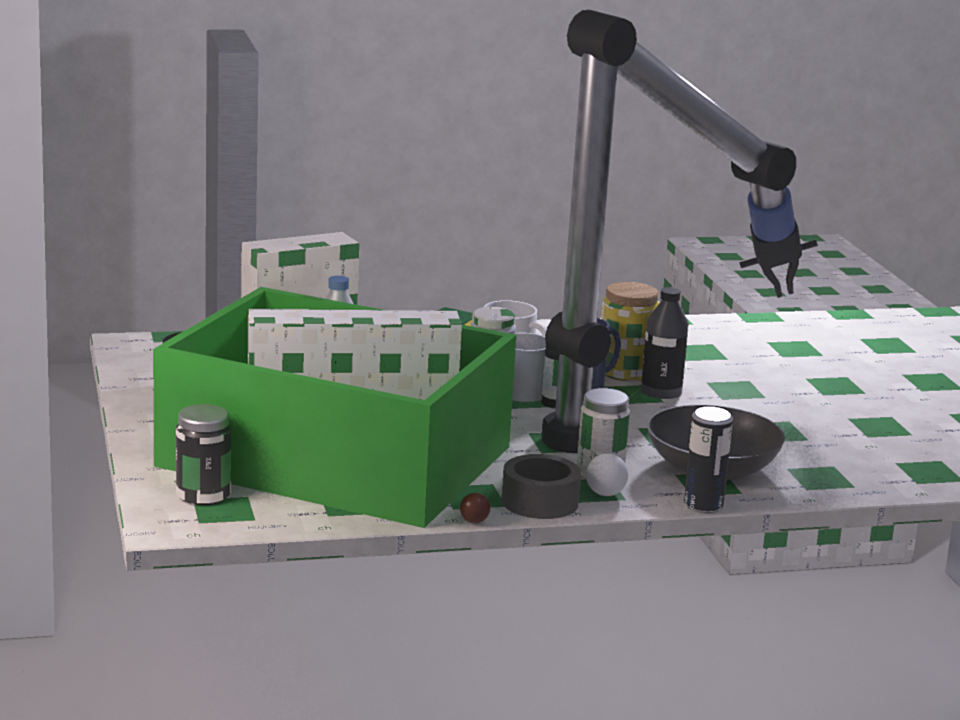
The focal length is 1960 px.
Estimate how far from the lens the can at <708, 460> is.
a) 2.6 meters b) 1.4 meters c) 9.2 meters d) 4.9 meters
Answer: a
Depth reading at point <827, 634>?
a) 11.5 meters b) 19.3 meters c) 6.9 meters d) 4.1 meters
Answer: d
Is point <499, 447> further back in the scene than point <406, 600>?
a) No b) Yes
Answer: a
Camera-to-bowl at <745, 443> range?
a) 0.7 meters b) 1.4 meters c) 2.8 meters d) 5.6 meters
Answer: c
